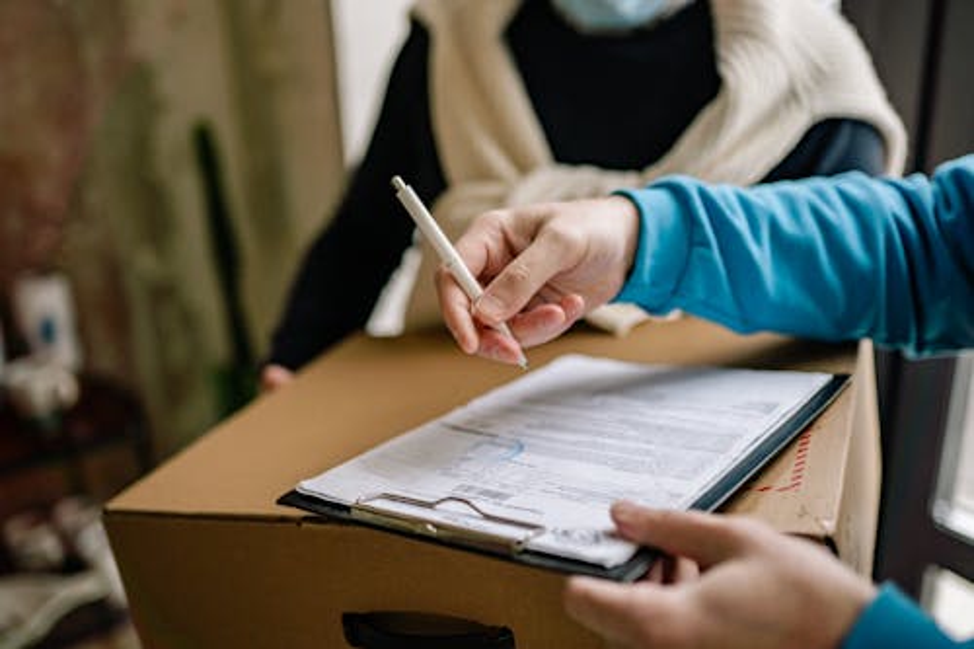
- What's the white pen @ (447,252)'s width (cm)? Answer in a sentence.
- For the white pen @ (447,252), the width is 1.1 cm.
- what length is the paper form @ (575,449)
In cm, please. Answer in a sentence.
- The longest side of the paper form @ (575,449) is approximately 33.8 cm.
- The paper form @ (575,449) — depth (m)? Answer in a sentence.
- The z-distance from the camera to the paper form @ (575,449) is 0.729 m.
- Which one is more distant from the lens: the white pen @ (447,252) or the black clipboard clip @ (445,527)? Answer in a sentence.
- As for the white pen @ (447,252) and the black clipboard clip @ (445,527), the farther away is the white pen.
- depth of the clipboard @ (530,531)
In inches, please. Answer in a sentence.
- The z-distance from the camera to the clipboard @ (530,531) is 25.0 in.
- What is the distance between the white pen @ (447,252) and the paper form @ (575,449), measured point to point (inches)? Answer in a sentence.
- From the white pen @ (447,252) to the paper form @ (575,449) it is 6.0 in.
